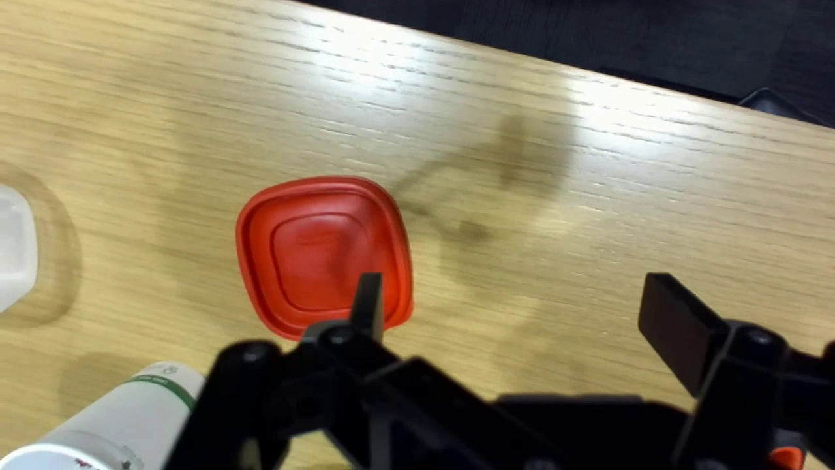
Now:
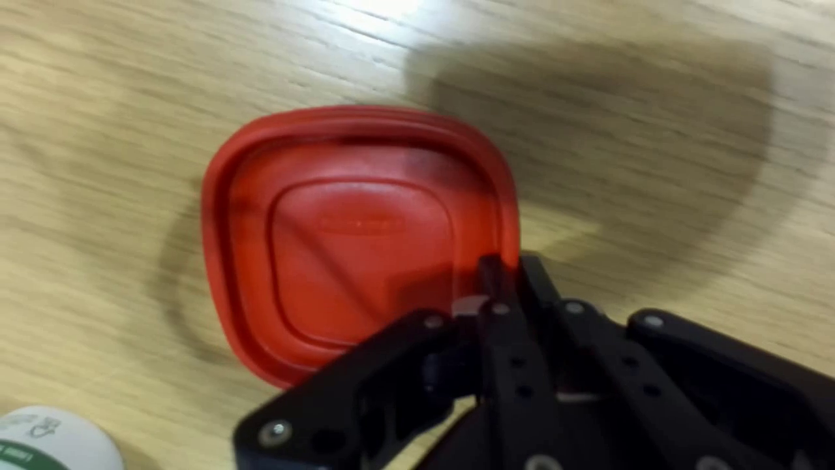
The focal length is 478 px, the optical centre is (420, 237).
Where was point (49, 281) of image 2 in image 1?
[172, 280]
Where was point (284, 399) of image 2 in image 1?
on the gripper
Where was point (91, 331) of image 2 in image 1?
[195, 309]
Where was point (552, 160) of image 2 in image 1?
[438, 184]
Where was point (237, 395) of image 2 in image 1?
[280, 342]
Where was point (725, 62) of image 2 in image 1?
[515, 128]
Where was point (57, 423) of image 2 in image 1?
[176, 368]
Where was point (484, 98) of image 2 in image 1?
[398, 156]
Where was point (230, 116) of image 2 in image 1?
[269, 178]
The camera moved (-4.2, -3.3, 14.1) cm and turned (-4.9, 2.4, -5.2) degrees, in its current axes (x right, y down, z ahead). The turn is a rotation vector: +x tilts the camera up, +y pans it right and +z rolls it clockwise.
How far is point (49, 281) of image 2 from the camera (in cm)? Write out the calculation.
Same point in image 1: (172, 280)
Lens distortion: small
With the camera's turn undone = (172, 280) rotated by (4.9, -2.4, 5.2) degrees = (145, 216)
Shift in x = 145 − 49 = 96 px
Pixels from centre = 145 − 420 = -275 px
Depth = (focal length × move right − pixels from centre × move ahead) ÷ shift = (478 × (-4.2) − (-275) × 14.1) ÷ 96 = (-2007.6 − (-3877.5)) ÷ 96 = 1869.9 ÷ 96 = 19.5 cm
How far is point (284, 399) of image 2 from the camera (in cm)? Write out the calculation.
Same point in image 1: it moves with the camera, so can't triangulate
Depth ≈ 9.3 cm
